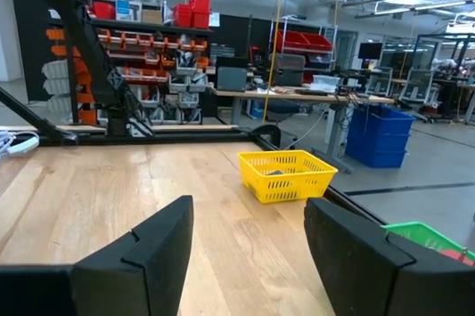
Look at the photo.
[INFO] forward distance from the fingertips along the approach axis to the green basket @ (x=432, y=240): 180 millimeters.
[INFO] Camera frame vertical offset sign from the gripper's centerline for the green basket @ (x=432, y=240): Down.
[INFO] sideways offset of the green basket @ (x=432, y=240) from fingertips: Right: 237 millimeters.
